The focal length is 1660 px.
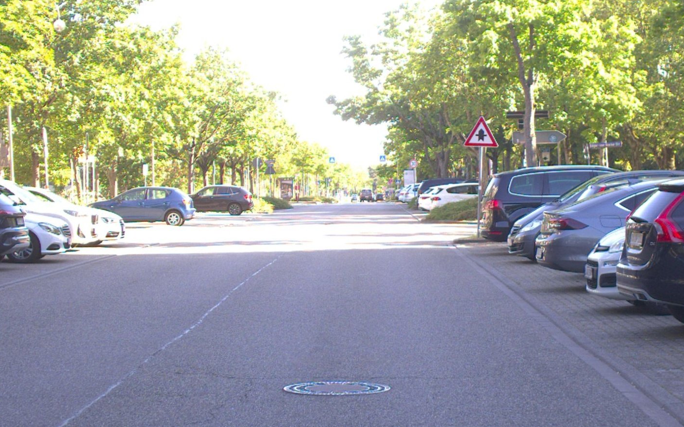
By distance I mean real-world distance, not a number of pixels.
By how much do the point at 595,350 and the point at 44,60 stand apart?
3968 cm

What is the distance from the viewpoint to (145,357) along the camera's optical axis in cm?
1482

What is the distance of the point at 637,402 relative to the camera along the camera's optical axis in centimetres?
1154

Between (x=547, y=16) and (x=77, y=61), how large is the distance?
23331 mm

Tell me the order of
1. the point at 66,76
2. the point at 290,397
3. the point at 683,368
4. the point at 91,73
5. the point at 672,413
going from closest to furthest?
1. the point at 672,413
2. the point at 290,397
3. the point at 683,368
4. the point at 66,76
5. the point at 91,73

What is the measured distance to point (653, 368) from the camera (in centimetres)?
1346

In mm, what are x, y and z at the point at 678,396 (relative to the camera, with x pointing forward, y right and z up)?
(11739, 2381, -1287)

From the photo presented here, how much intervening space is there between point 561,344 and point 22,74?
3147 centimetres

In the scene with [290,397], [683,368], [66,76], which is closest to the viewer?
[290,397]

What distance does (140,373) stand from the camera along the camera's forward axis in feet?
44.0

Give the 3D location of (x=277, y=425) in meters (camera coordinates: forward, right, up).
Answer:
(10.47, -0.41, -1.33)

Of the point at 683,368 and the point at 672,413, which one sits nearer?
the point at 672,413

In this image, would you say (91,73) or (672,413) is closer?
(672,413)

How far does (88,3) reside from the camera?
5997 centimetres

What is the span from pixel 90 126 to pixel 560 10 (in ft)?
83.0

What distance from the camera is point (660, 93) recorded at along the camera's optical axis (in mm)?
63995

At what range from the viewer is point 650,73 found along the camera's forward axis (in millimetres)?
67473

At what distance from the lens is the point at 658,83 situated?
64.1 m

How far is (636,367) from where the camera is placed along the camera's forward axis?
44.6 ft

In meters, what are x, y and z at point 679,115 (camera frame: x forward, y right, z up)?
(69.45, 14.16, 4.08)

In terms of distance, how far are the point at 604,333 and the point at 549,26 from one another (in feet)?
86.6

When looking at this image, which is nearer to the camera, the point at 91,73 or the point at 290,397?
the point at 290,397

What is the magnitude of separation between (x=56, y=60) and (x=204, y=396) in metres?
41.6
